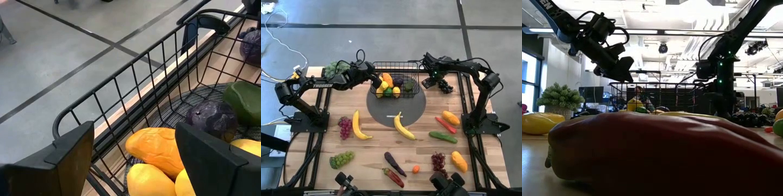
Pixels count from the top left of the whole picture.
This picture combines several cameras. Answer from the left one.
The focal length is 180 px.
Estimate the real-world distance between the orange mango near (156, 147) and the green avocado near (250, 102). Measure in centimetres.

15.9 centimetres

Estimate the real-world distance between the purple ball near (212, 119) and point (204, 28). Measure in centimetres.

30.0 centimetres

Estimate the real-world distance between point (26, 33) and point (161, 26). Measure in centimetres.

184.0 centimetres

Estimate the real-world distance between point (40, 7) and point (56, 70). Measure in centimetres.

198.0 centimetres

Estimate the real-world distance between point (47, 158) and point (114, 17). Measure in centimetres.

259.5 centimetres

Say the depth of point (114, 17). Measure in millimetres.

2396 millimetres

